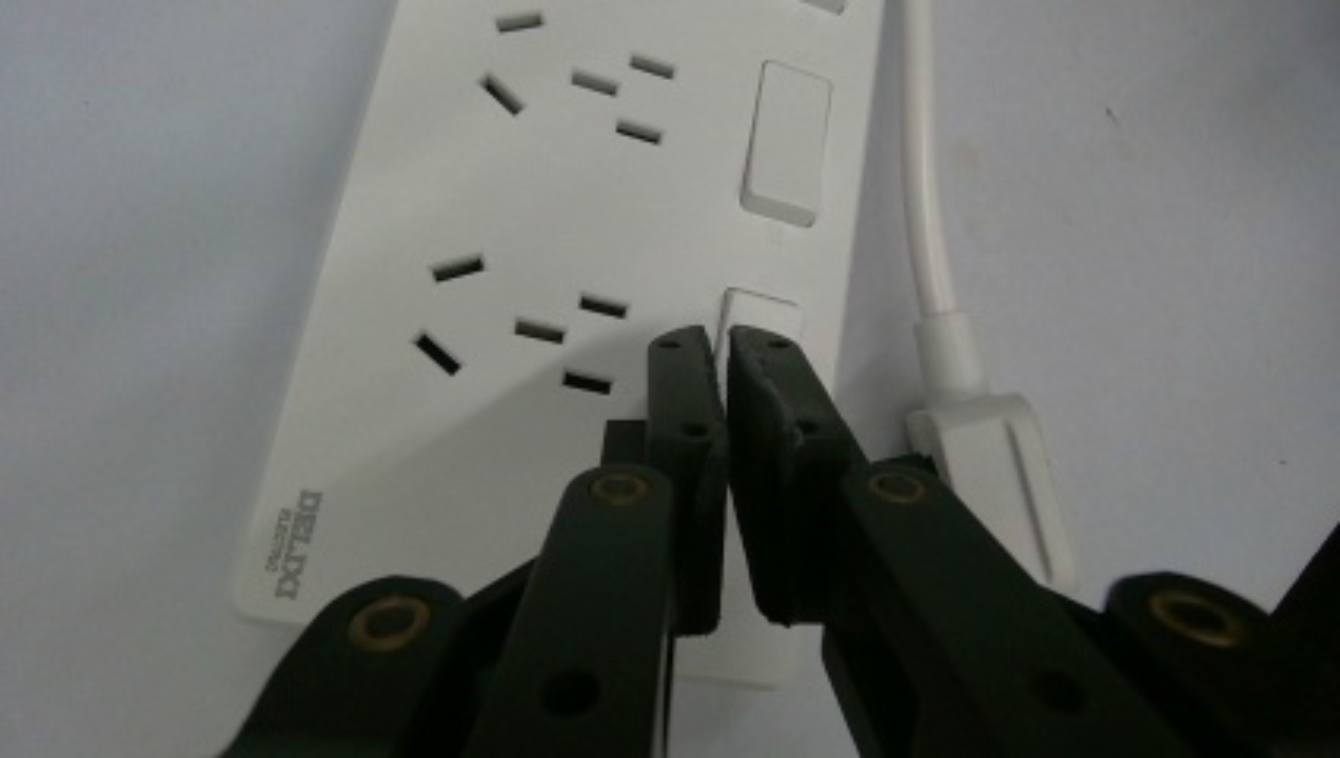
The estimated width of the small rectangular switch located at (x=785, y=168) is 0.5 inches.
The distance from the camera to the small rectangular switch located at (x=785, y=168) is 4.8 inches.
